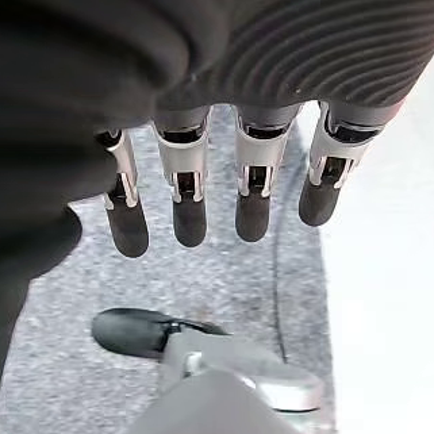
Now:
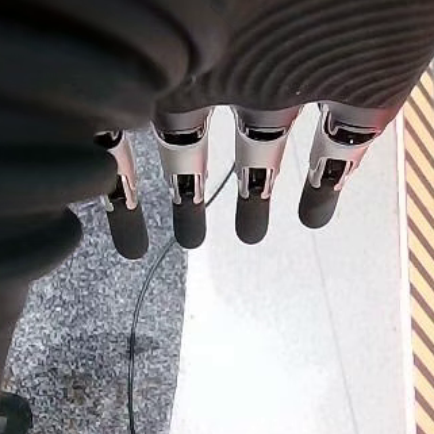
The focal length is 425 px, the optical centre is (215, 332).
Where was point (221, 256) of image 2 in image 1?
hidden
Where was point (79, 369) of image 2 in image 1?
[250, 296]
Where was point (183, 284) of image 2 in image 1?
hidden
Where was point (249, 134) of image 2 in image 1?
on the gripper
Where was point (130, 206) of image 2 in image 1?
on the gripper
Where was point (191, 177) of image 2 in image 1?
on the gripper
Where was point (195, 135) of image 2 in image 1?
on the gripper
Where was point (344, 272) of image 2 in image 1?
out of view
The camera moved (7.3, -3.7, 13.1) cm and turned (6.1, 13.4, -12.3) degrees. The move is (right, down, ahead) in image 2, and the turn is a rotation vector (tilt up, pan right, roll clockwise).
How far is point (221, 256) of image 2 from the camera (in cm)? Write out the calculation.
In image 1: hidden, so can't triangulate
Depth by eye ≈ 64.7 cm
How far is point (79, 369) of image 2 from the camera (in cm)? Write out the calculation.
In image 1: (250, 296)
Lens distortion: small
Corrected for the turn = (250, 296) rotated by (-6.1, -13.4, 12.3) degrees = (153, 339)
Disparity in x = 153 - 79 = 74 px
Pixels from centre = 153 - 215 = -62 px
Depth = (focal length × move right - pixels from centre × move ahead) / disparity = (425 × 7.3 - (-62) × 13.1) / 74 = (3102.5 - (-812.2)) / 74 = 3914.7 / 74 = 52.9 cm
